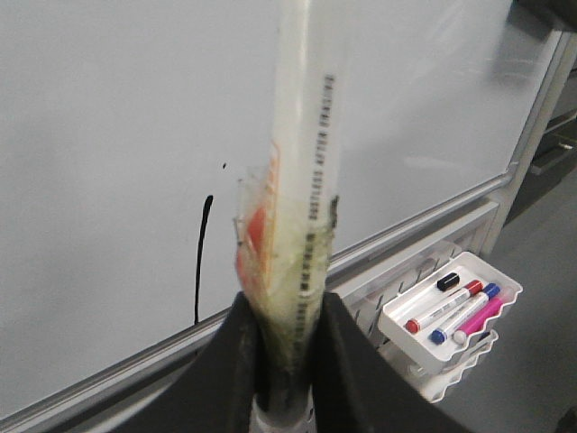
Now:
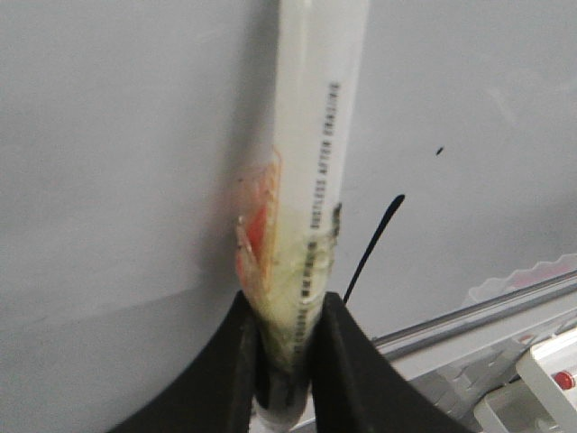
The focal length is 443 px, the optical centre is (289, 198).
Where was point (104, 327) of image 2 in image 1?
[25, 313]
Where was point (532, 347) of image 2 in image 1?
[383, 307]
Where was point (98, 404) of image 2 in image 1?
[29, 382]
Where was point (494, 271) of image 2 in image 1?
hidden
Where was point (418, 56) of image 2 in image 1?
[187, 114]
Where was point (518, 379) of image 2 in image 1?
[388, 340]
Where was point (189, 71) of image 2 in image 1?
[53, 142]
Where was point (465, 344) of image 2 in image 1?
hidden
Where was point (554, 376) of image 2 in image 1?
[405, 326]
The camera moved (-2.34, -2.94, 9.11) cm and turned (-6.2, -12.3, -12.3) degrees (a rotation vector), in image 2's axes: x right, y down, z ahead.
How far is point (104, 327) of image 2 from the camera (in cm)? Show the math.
Same point in image 1: (25, 313)
Lens distortion: small
Corrected for the turn = (25, 313) rotated by (6.2, 12.3, 12.3) degrees = (132, 212)
Disparity in y = 212 - 327 = -115 px
Pixels from centre = 212 - 198 = 14 px
Depth = (focal length * move down - pixels from centre * move ahead) / disparity = (443 * (-2.94) - 14 * 9.11) / (-115) = (-1302.42 - 127.54) / (-115) = -1429.96 / (-115) = 12.4 cm
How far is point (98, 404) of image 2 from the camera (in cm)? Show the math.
Same point in image 1: (29, 382)
Lens distortion: small
Corrected for the turn = (29, 382) rotated by (6.2, 12.3, 12.3) degrees = (126, 271)
Disparity in y = 271 - 404 = -133 px
Pixels from centre = 271 - 198 = 73 px
Depth = (focal length * move down - pixels from centre * move ahead) / disparity = (443 * (-2.94) - 73 * 9.11) / (-133) = (-1302.42 - 665.03) / (-133) = -1967.45 / (-133) = 14.8 cm
